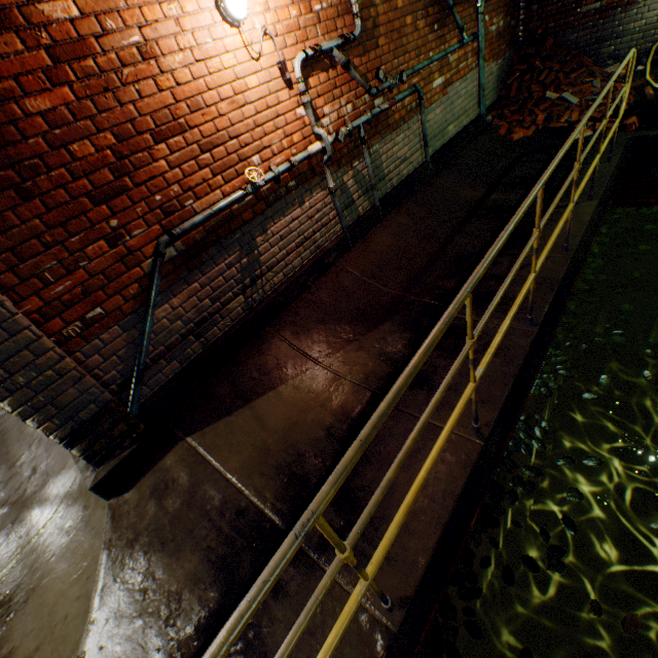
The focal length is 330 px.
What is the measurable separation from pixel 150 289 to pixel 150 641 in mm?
2278

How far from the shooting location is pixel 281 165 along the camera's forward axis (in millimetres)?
3293

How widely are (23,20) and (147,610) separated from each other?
3560 mm

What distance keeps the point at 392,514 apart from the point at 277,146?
10.9ft

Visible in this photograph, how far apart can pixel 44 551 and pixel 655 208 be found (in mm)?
9226

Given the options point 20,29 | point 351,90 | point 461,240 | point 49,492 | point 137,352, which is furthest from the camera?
point 461,240

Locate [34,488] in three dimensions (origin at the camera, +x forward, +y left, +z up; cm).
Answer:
(316, 283, -154)

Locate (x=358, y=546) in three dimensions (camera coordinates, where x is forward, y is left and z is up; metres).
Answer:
(2.11, -0.19, -1.40)

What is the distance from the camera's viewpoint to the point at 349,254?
415 cm

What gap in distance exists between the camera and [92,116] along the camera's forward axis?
214 centimetres

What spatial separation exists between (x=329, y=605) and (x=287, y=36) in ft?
14.7

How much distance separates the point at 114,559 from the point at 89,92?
3134mm

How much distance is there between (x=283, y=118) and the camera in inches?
126

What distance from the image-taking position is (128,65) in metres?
2.22

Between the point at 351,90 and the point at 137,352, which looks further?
the point at 351,90

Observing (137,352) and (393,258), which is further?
(393,258)

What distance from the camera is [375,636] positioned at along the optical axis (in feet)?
5.81

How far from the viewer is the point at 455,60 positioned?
17.4 ft

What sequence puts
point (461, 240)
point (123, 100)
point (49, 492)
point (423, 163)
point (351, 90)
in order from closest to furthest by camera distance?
point (123, 100)
point (49, 492)
point (351, 90)
point (461, 240)
point (423, 163)

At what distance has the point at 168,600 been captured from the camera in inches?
82.6

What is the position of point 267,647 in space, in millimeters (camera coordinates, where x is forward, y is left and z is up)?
(1876, 349, -1814)

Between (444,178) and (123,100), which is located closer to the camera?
(123,100)

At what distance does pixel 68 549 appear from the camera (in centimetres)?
252
